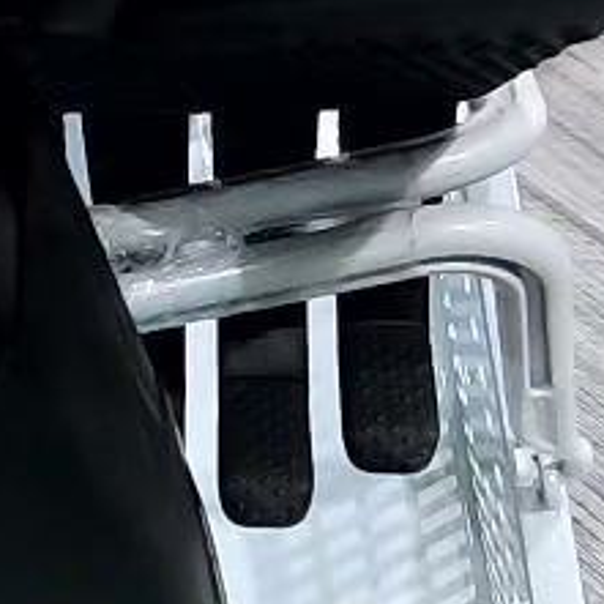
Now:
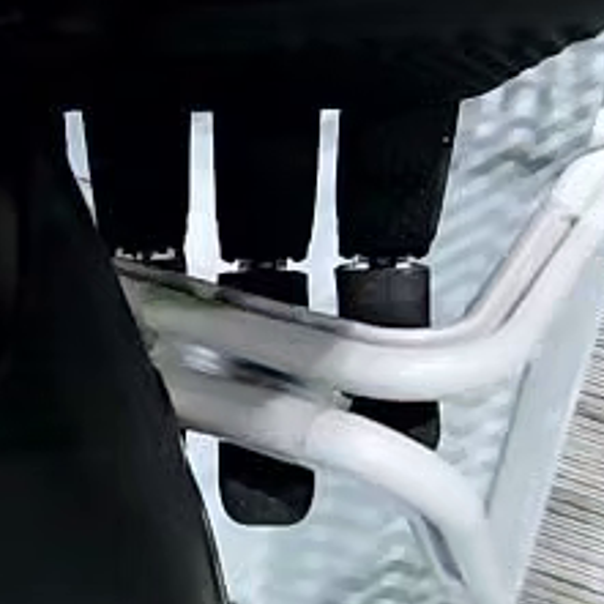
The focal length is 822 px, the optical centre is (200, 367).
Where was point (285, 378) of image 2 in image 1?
moved
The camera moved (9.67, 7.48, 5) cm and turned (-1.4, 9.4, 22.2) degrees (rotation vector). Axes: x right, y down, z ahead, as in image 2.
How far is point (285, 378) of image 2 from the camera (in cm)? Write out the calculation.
Match in image 1: it moved, so can't triangulate
Depth by eye: about 10.8 cm
